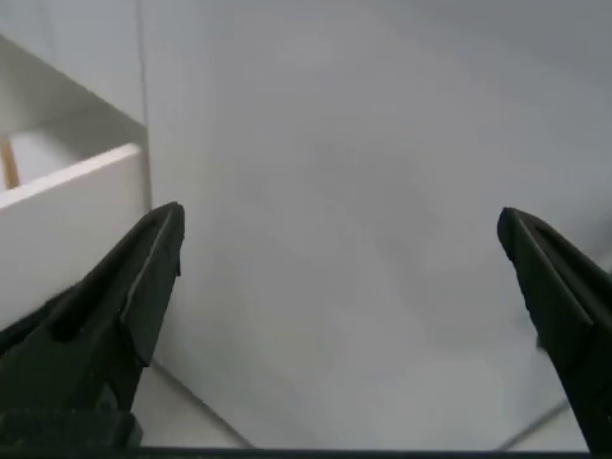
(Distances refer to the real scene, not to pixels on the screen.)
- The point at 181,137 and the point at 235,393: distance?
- Approx. 0.359 metres
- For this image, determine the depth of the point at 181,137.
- Approx. 0.359 metres
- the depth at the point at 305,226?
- Approx. 0.325 metres
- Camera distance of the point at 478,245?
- Approx. 0.248 metres
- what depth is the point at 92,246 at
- Approx. 0.445 metres
